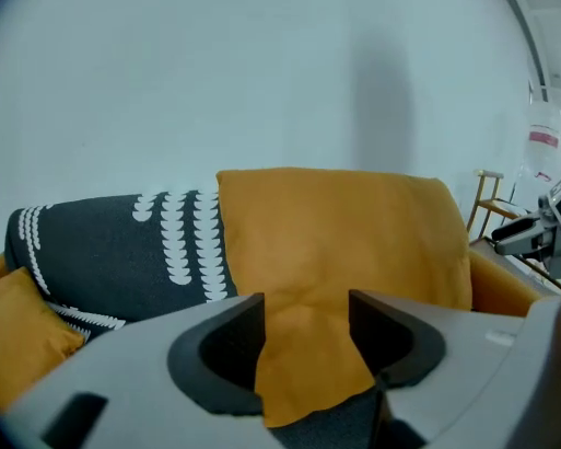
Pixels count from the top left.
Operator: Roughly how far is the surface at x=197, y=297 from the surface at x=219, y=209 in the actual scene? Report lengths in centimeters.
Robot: Straight-line distance, the surface at x=197, y=297 to the surface at x=219, y=209: 18.4 centimeters.
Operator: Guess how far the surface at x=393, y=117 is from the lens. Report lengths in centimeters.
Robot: The surface at x=393, y=117 sits 30.6 centimeters from the camera.
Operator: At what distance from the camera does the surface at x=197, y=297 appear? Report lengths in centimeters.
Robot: The surface at x=197, y=297 has a depth from the camera of 31.2 centimeters.
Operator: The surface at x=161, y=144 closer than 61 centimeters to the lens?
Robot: yep
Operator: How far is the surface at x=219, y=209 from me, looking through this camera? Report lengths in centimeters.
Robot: The surface at x=219, y=209 has a depth from the camera of 29.9 centimeters.
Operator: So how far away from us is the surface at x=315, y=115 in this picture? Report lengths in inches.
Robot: From the viewpoint of this photo, the surface at x=315, y=115 is 11.5 inches away.
